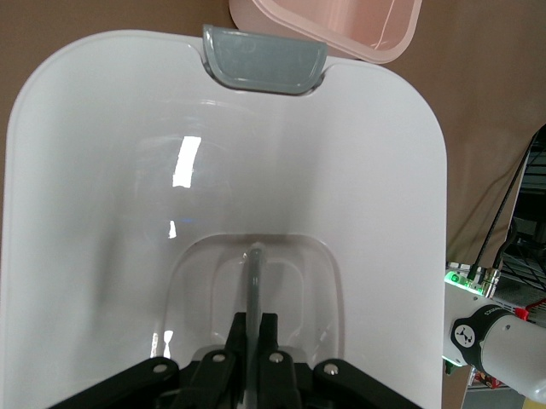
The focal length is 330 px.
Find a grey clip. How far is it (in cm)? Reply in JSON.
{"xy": [249, 61], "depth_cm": 15.9}
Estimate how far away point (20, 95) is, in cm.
14.2
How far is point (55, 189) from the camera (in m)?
0.15
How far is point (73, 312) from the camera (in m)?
0.17
